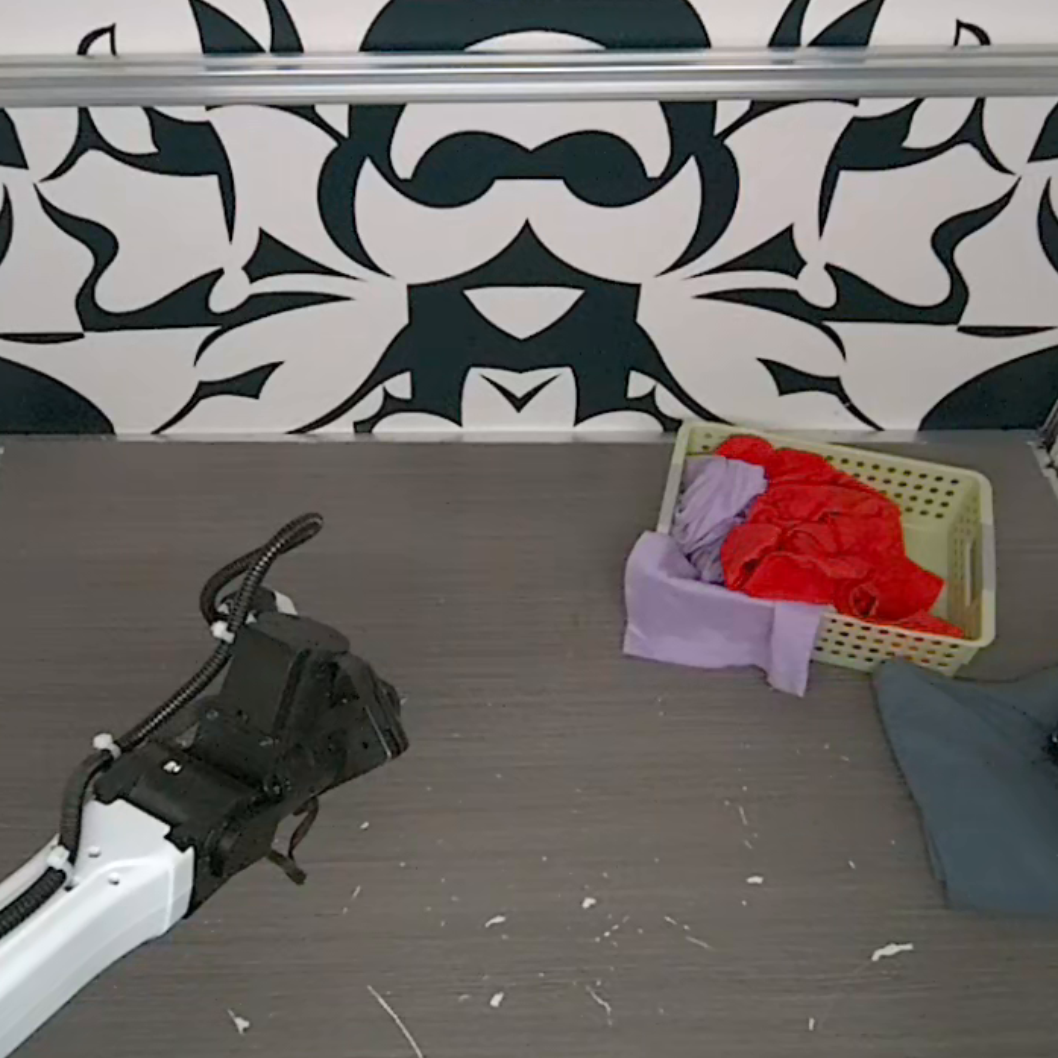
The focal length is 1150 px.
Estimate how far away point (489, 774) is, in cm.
98.1
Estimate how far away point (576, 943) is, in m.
0.90
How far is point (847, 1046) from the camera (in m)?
0.84
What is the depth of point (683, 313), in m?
1.17
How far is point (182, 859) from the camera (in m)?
0.56
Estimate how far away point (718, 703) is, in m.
1.03
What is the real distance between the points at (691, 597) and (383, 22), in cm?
54.6
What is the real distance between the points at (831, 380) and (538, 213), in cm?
37.7
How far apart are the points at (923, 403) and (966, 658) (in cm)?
35.9
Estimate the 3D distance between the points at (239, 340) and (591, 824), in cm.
60.7
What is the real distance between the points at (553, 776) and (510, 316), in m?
0.47
